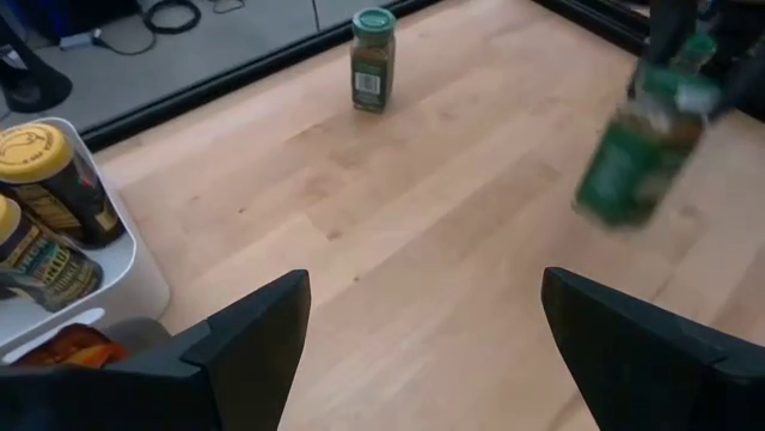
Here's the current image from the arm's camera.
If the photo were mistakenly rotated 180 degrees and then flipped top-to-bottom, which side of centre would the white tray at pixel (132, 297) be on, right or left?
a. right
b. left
a.
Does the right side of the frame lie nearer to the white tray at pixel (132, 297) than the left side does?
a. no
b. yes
a.
